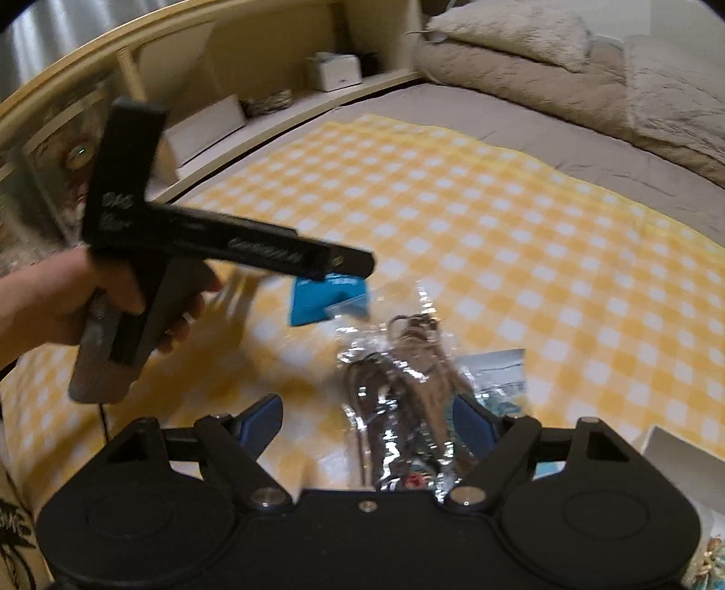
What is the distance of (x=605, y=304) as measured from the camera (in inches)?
9.71

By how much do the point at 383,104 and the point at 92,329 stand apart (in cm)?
68.3

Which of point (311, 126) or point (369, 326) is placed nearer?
point (369, 326)

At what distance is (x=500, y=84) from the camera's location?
609mm

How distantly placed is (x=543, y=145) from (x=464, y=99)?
0.260 metres

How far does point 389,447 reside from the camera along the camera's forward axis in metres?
0.194

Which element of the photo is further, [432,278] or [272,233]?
[432,278]

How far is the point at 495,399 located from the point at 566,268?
0.568ft

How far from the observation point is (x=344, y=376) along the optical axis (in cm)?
24.1

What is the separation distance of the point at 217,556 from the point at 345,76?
85.8 centimetres

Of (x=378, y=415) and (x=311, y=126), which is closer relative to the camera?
(x=378, y=415)

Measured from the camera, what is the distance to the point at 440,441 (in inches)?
6.88

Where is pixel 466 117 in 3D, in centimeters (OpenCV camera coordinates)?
(19.4, -33.9, 56.2)

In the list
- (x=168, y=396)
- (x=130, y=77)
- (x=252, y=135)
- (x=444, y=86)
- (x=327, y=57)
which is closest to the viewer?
(x=168, y=396)

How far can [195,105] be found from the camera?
57.6 centimetres

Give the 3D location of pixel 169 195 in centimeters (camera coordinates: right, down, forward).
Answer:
(-31.1, -16.4, 46.9)

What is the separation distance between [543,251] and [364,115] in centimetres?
45.0

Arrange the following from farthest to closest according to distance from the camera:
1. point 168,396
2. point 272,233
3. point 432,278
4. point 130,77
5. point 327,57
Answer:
point 327,57, point 130,77, point 432,278, point 168,396, point 272,233

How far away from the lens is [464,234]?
1.106ft

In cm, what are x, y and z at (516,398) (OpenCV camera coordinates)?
(9.6, 6.4, 19.0)

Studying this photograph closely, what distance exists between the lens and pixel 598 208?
0.336 meters

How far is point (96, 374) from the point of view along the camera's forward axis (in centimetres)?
15.8

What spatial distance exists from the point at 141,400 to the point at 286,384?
0.136 metres
